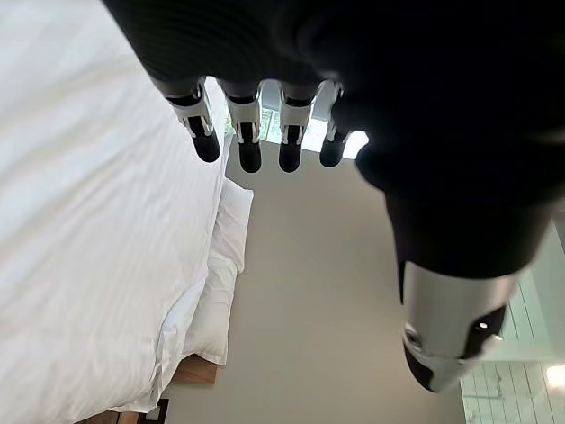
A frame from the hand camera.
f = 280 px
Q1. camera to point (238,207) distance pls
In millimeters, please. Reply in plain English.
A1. Seen from the camera, point (238,207) lies at a depth of 1558 millimeters.

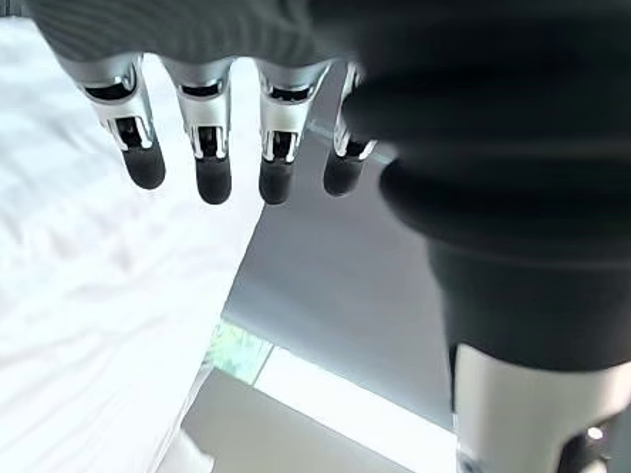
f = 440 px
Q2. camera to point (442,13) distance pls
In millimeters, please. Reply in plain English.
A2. Seen from the camera, point (442,13) lies at a depth of 53 millimeters.

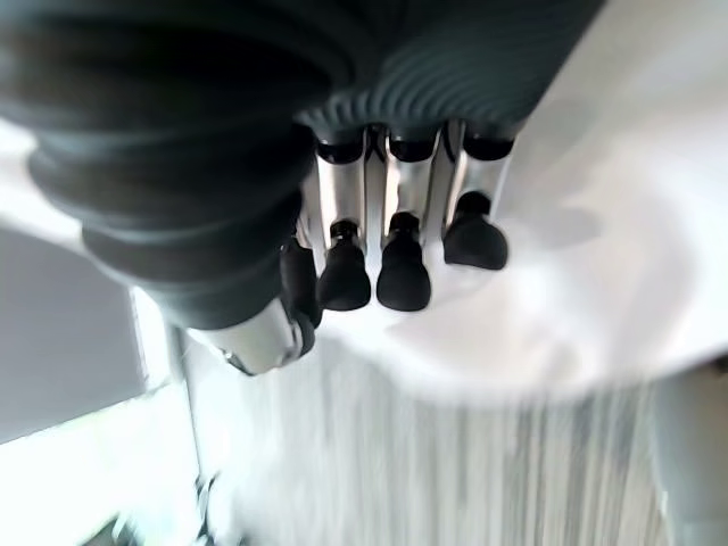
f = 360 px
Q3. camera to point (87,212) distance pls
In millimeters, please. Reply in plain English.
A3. Seen from the camera, point (87,212) lies at a depth of 56 millimeters.

